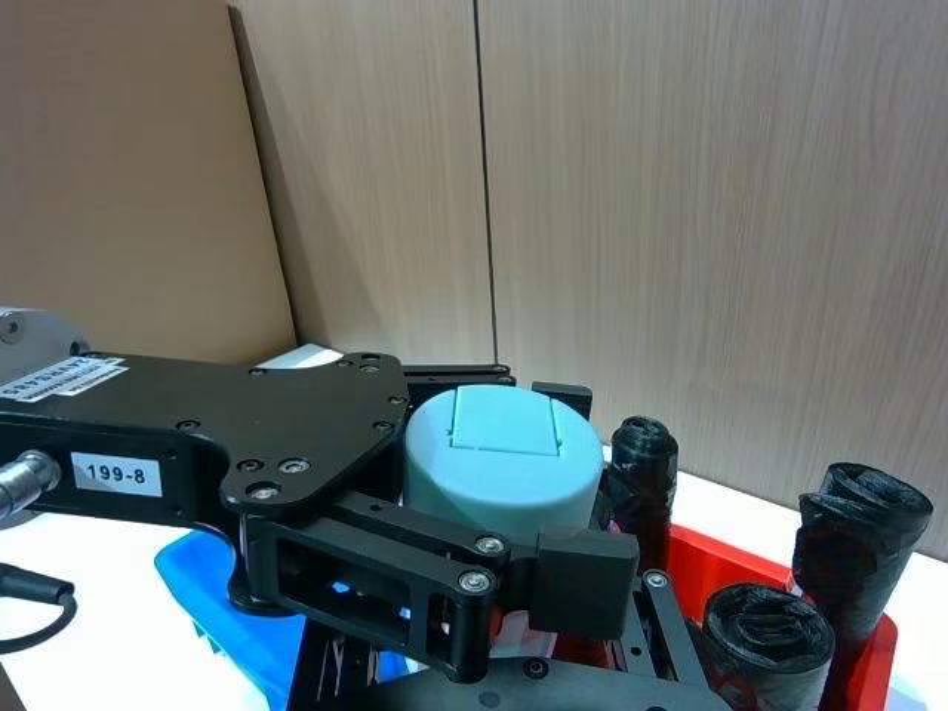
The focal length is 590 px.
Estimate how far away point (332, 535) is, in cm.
10.2
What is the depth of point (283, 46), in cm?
72.4
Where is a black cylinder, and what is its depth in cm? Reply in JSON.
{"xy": [775, 637], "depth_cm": 22.3}
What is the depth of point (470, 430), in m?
0.14
